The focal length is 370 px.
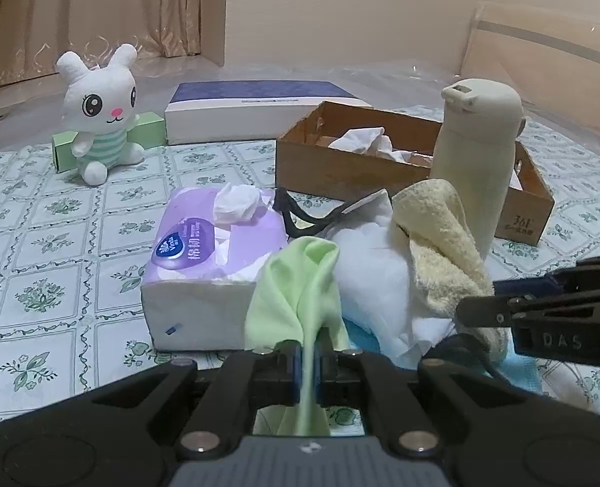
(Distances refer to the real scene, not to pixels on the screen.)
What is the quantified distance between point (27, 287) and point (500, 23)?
196.8 centimetres

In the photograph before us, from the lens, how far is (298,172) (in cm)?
43.3

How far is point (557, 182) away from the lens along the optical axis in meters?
0.554

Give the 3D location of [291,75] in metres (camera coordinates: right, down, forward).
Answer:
(-0.029, -0.547, 1.129)

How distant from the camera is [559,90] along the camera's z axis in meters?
1.172

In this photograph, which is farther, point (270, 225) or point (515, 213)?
point (515, 213)

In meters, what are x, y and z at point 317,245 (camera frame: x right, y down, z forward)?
(0.008, 0.001, 0.169)

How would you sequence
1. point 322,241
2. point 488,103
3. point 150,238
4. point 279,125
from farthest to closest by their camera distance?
point 279,125 > point 150,238 > point 488,103 > point 322,241

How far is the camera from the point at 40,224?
0.354 m

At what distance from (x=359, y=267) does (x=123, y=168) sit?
40.5 cm

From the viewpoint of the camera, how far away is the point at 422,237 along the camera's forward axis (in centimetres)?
24.0

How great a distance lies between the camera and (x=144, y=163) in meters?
0.508

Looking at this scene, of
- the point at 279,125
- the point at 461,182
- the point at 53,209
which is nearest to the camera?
the point at 461,182

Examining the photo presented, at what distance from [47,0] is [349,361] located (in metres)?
2.219

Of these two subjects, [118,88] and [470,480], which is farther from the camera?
[118,88]

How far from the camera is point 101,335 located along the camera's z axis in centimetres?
24.2

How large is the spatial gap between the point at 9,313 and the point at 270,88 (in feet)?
2.022

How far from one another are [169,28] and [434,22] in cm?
134.1

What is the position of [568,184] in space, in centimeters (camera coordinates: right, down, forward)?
(50.5, -11.2, 56.4)

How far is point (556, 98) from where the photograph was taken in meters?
1.194

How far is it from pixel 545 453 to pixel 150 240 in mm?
358

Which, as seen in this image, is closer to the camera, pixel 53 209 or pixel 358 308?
pixel 358 308

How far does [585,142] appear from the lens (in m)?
0.901
